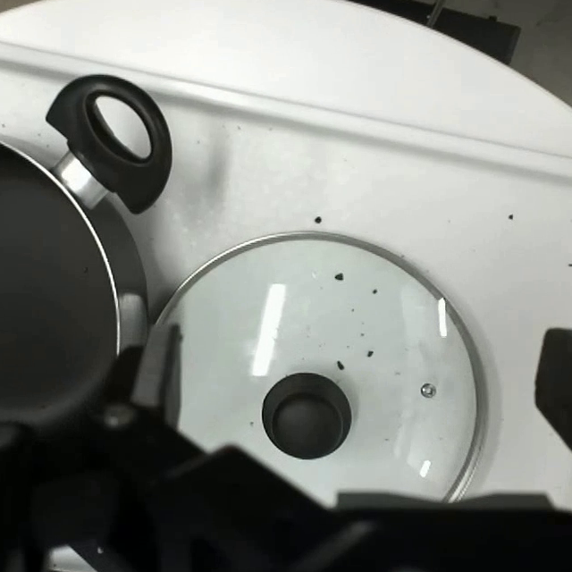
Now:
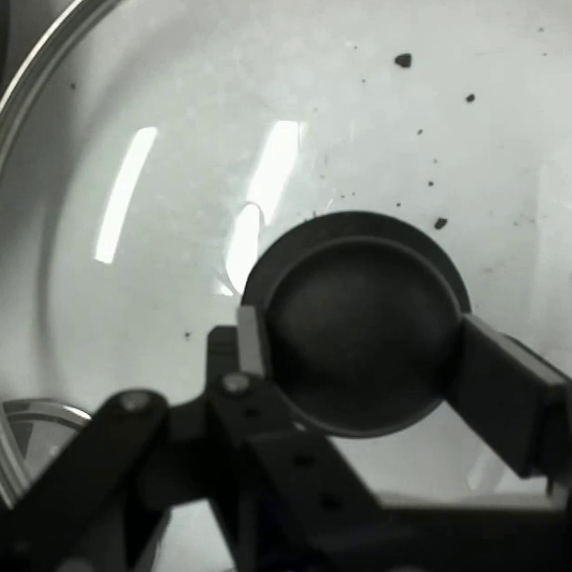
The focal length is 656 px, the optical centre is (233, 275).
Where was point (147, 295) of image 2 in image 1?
[232, 405]
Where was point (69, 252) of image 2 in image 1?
[188, 388]
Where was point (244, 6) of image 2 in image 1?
[261, 258]
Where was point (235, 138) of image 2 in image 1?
[266, 322]
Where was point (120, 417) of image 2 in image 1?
on the gripper
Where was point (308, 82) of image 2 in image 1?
[299, 291]
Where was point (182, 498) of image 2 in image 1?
on the gripper
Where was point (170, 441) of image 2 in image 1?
on the gripper
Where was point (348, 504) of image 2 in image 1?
on the gripper
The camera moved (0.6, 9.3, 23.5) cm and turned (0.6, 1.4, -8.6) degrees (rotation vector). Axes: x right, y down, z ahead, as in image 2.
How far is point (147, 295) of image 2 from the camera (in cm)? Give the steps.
In image 1: (232, 405)
Lens distortion: small
Without the rotation = (232, 405) rotated by (-0.6, -1.4, 8.6) degrees = (196, 409)
Parallax in y = 409 − 295 = 114 px
Pixels from centre = 409 − 275 = 134 px
Depth = (focal length × move down − pixels from centre × move ahead) ÷ parallax = (656 × 9.3 − 134 × 23.5) ÷ 114 = (6100.8 − 3149) ÷ 114 = 2951.8 ÷ 114 = 25.9 cm
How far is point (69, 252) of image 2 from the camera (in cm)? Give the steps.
In image 1: (188, 388)
Lens distortion: small
Without the rotation = (188, 388) rotated by (-0.6, -1.4, 8.6) degrees = (155, 386)
Parallax in y = 386 − 252 = 134 px
Pixels from centre = 386 − 275 = 111 px
Depth = (focal length × move down − pixels from centre × move ahead) ÷ parallax = (656 × 9.3 − 111 × 23.5) ÷ 134 = (6100.8 − 2608.5) ÷ 134 = 3492.3 ÷ 134 = 26.1 cm
